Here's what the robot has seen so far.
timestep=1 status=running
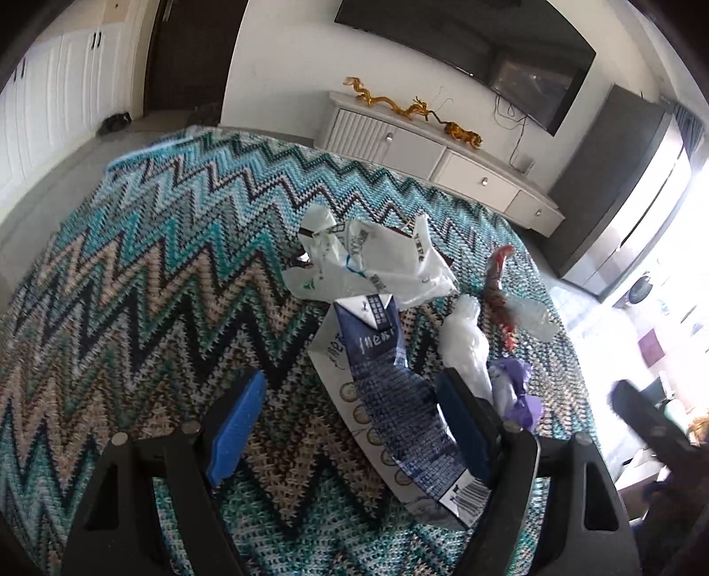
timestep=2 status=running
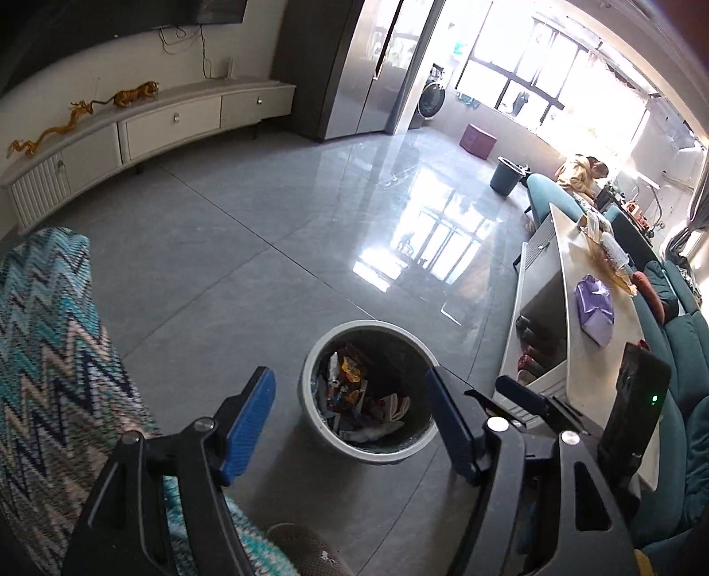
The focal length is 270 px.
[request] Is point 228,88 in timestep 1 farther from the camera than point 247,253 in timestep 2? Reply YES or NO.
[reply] YES
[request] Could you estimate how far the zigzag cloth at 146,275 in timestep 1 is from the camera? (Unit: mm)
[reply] 152 millimeters
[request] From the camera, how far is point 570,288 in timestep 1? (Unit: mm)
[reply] 1675 millimeters
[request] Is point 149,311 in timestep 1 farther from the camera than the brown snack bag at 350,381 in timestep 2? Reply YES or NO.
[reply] NO
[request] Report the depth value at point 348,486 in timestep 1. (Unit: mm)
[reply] 119 millimeters
